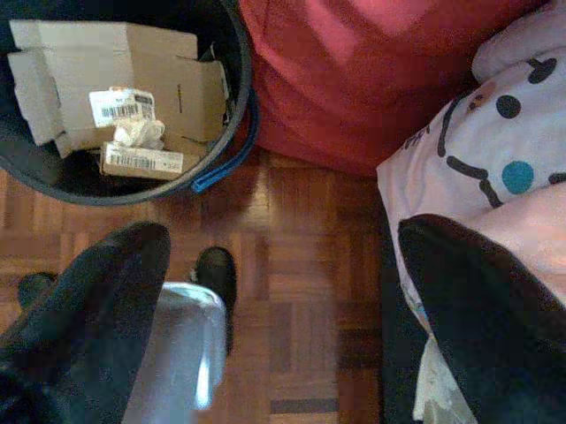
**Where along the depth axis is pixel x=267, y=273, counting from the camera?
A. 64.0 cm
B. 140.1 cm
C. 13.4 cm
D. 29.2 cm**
A. 64.0 cm

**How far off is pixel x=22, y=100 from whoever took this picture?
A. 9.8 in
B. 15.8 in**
B. 15.8 in

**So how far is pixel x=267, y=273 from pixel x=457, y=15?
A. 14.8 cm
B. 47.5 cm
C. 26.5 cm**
B. 47.5 cm

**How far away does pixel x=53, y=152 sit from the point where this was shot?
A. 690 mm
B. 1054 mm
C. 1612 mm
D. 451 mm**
D. 451 mm

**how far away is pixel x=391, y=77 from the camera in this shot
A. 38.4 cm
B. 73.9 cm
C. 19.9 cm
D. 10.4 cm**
A. 38.4 cm

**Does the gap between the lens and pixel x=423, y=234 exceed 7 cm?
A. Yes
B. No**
A. Yes

